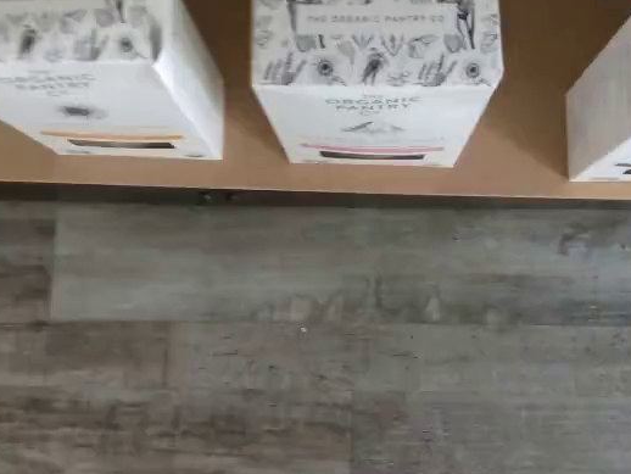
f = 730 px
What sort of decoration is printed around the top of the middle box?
It has black line drawings of plants and other natural shapes on a white background.
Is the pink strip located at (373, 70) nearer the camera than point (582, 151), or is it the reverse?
the pink strip located at (373, 70)
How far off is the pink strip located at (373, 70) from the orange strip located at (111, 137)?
20.8 centimetres
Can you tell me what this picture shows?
It looks down on printed boxes standing on a brown shelf above a wood-look plank floor.
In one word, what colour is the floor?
Grey
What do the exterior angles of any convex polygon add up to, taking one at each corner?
360 degrees
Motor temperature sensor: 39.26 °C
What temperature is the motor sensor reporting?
The motor sensor is reporting 39.26 °C.
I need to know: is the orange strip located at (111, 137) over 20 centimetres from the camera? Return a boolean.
true
